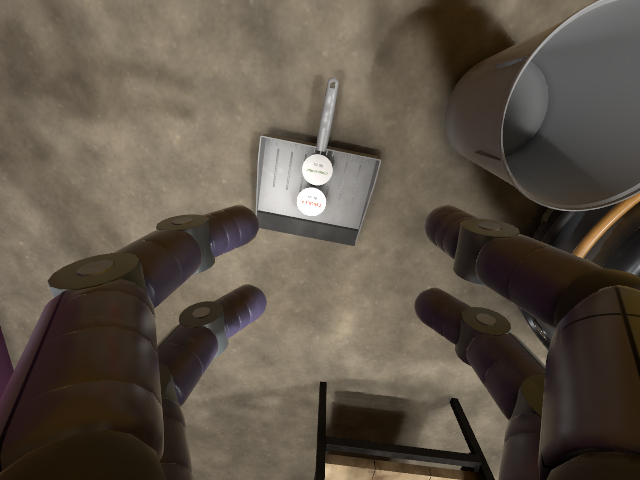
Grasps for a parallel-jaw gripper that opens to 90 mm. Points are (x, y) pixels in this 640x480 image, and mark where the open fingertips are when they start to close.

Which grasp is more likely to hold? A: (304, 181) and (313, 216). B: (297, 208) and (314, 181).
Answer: A

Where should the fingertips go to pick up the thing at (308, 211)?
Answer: [[294, 193], [330, 202]]

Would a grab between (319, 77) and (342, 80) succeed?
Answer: No

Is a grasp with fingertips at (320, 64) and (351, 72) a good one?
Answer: No

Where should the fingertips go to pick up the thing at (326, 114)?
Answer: [[316, 113], [338, 118]]

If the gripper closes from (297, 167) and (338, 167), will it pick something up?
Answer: Yes

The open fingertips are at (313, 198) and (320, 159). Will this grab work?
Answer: No

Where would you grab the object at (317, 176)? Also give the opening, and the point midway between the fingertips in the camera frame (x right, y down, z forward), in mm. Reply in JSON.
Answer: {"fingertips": [[299, 162], [336, 172]], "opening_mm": 84, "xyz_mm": [-4, -156, 653]}

